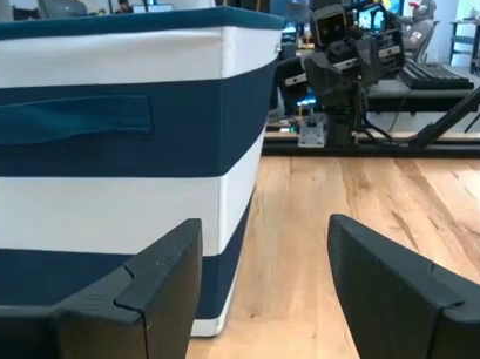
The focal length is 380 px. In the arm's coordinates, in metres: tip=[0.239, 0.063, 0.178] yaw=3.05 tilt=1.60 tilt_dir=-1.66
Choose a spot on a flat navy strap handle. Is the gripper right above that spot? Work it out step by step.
Flat navy strap handle: at (47, 114)
Spot straight below the gripper: below the image
Gap right in the image ≈ -0.131 m
Gap up in the image ≈ 0.146 m
Image right, in the arm's axes = (cos(yaw), sin(yaw)) = (cos(3.05), sin(3.05)) = (-0.996, 0.091)
Image up, in the arm's axes = (-sin(yaw), cos(yaw)) = (-0.091, -0.996)
Move = gap right * image right + gap up * image up = -0.131 * (-0.996, 0.091) + 0.146 * (-0.091, -0.996) = (0.117, -0.157) m
Target = tip + move = (0.239, 0.063) + (0.117, -0.157) = (0.356, -0.094) m
Distance to move = sqrt(0.117^2 + (-0.157)^2) = 0.196 m
Lined up (within 0.02 m)? 0.196 >= 0.02, so no
